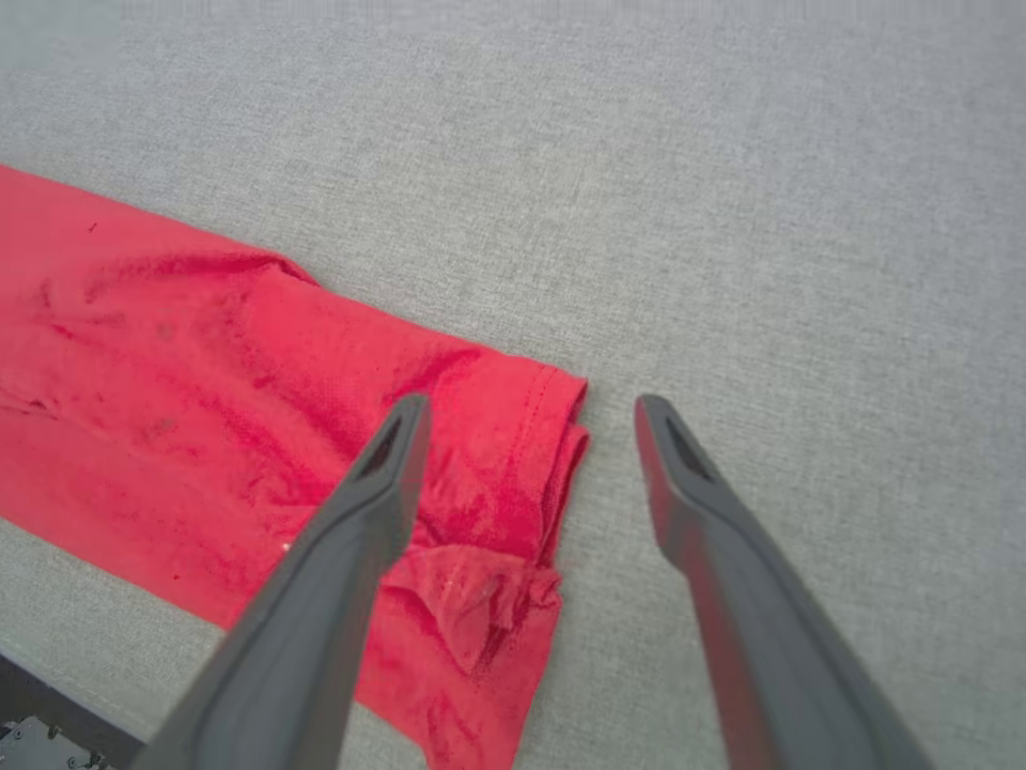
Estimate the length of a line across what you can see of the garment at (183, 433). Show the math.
True span ≈ 14.2 cm
Endpoints: (124, 578), (260, 249)
Apparent span = √((260 − 124)² + (578 − 249)²) = 356 px
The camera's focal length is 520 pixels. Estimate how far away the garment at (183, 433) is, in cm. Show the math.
Depth = focal length × true span ÷ apparent span = 520 × 14.2 ÷ 356 = 20.7 cm
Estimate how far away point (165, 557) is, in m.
0.198
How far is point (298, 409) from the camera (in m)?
0.200
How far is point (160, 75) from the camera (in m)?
0.292
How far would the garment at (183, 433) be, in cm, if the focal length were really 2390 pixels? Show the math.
Depth = focal length × true span ÷ apparent span = 2390 × 14.2 ÷ 356 = 95.3 cm
